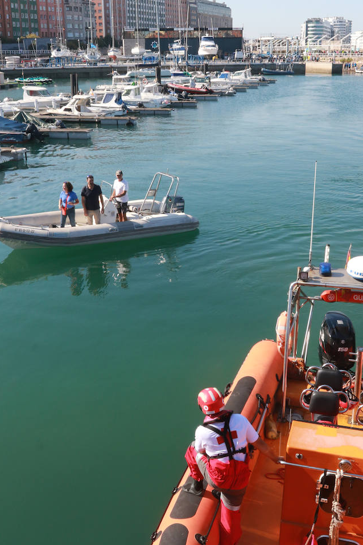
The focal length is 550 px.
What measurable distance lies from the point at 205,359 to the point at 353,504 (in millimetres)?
5406

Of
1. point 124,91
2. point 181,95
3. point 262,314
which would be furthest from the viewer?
point 181,95

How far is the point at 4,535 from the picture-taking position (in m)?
6.20

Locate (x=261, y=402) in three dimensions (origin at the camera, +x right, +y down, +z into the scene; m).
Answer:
(0.88, 1.42, 6.14)

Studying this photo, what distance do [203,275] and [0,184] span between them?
14.1m

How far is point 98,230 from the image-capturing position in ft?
47.3

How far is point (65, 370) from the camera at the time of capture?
944cm

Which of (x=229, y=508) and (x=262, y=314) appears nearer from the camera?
(x=229, y=508)

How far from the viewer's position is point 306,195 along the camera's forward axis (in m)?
20.4

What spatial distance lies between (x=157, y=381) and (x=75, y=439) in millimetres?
1769

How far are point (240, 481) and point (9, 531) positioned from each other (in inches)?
128

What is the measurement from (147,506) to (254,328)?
479 centimetres

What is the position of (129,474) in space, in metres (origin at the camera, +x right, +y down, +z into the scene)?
(-0.65, 2.50, 7.05)

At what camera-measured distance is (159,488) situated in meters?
6.81

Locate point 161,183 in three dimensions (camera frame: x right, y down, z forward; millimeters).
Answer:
(-860, -3777, 23335)

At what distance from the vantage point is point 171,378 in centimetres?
909

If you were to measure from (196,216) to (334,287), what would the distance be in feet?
42.4

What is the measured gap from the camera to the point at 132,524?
249 inches

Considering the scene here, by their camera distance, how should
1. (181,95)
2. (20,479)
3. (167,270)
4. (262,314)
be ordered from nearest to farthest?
1. (20,479)
2. (262,314)
3. (167,270)
4. (181,95)

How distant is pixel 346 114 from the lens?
153 ft

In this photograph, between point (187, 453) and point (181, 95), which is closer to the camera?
point (187, 453)

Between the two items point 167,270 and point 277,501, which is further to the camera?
point 167,270

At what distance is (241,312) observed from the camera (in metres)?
11.4
